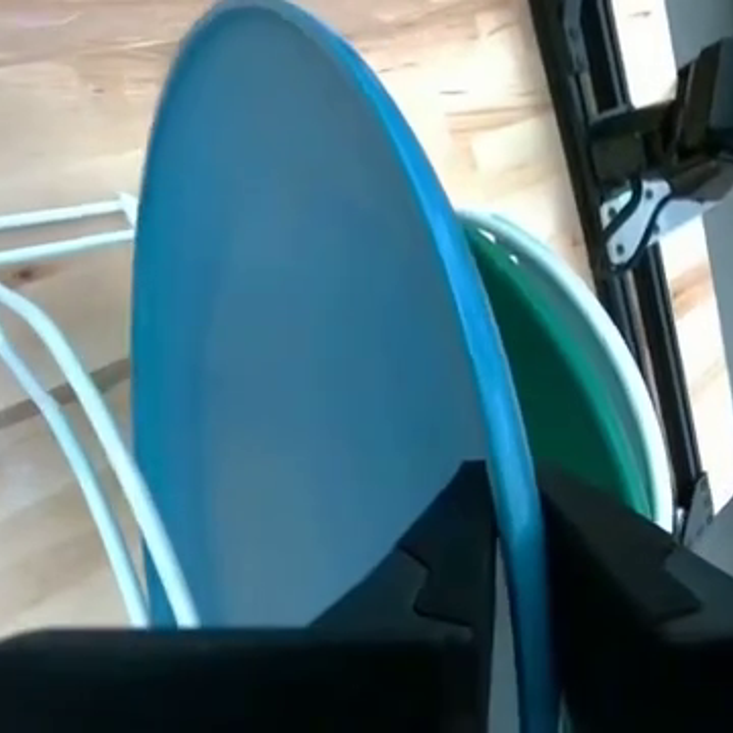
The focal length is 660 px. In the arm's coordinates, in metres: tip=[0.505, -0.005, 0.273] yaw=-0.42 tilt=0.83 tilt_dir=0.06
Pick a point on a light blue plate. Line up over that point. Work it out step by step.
Light blue plate: pixel (308, 347)
Where the gripper would land: (58, 404)
Offset right in the image ~ 0.008 m
Offset up in the image ~ 0.023 m
Image right, in the arm's axes = (cos(yaw), sin(yaw)) = (cos(-0.42), sin(-0.42)) = (0.913, -0.408)
Image up, in the arm's axes = (-sin(yaw), cos(yaw)) = (0.408, 0.913)
Move = offset right * image right + offset up * image up = 0.008 * (0.913, -0.408) + 0.023 * (0.408, 0.913) = (0.017, 0.018) m
New position = tip + move = (0.505, -0.005) + (0.017, 0.018) = (0.522, 0.013) m
Distance to move = sqrt(0.017**2 + 0.018**2) = 0.025 m
Lined up before moving (within 0.02 m)? 0.025 >= 0.02, so no
